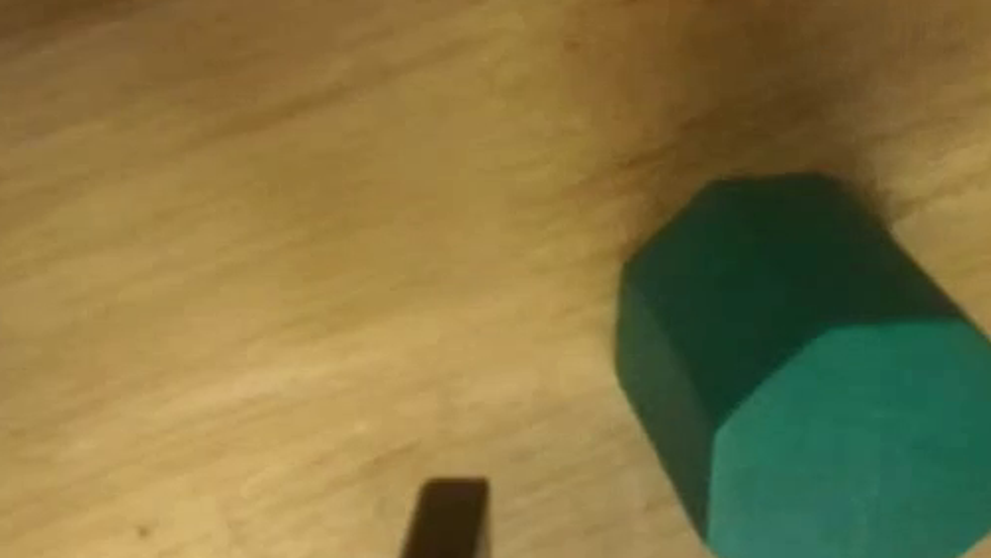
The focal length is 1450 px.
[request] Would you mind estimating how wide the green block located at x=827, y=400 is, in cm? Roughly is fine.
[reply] approximately 4 centimeters
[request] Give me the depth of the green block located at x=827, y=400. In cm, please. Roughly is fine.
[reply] approximately 15 centimeters
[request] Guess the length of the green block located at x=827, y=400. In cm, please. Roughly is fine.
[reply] approximately 5 centimeters
